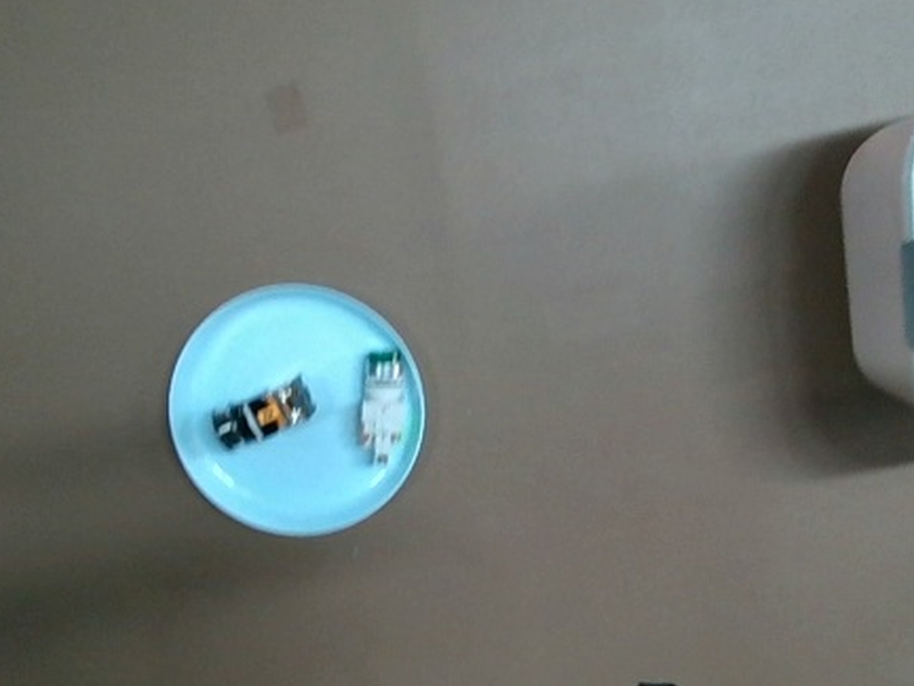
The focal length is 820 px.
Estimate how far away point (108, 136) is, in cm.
56.7
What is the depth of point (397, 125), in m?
0.573
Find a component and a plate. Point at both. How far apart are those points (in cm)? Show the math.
Component: at (256, 418), depth ≈ 58.1 cm
Plate: at (302, 482), depth ≈ 61.9 cm
Offset across the image ≈ 5.5 cm
Depth offset = 61.9 - 58.1 = 3.8 cm
Distance = sqrt(offset across the image^2 + depth offset^2) = sqrt(5.5^2 + 3.8^2) = 6.7 cm
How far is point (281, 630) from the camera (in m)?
0.647
